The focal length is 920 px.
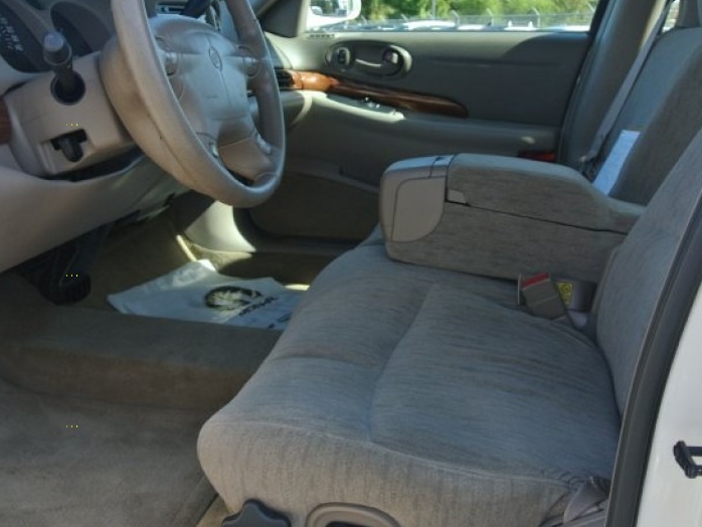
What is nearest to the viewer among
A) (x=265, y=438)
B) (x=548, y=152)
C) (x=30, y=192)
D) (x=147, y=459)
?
(x=265, y=438)

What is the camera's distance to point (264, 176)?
5.98 ft

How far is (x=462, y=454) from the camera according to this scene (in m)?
1.17

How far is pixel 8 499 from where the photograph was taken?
5.50ft

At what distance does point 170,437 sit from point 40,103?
72 cm

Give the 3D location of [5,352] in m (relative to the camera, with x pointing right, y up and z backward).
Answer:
(-0.74, -0.19, -2.00)

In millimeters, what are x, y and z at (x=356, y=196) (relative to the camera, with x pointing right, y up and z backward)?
(18, 215, -2984)

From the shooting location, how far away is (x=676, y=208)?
149 centimetres

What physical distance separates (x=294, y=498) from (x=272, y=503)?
36 millimetres

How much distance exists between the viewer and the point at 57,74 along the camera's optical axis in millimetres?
1485

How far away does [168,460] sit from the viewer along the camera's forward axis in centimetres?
180

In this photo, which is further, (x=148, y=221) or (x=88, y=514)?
(x=148, y=221)

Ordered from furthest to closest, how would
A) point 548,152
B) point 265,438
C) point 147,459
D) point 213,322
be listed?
point 548,152 > point 213,322 > point 147,459 > point 265,438

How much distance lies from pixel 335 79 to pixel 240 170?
1332 millimetres

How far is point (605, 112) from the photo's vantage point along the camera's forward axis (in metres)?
2.69

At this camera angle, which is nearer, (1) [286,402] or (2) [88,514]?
(1) [286,402]

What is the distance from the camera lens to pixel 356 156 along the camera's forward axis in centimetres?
301

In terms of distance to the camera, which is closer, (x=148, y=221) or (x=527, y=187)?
(x=527, y=187)

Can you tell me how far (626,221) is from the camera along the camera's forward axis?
6.06 feet

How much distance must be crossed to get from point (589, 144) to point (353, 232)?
790mm

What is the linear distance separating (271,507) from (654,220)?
836mm

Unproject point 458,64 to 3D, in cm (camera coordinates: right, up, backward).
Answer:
(35, 65, -303)

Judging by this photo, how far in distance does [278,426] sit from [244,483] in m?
0.09
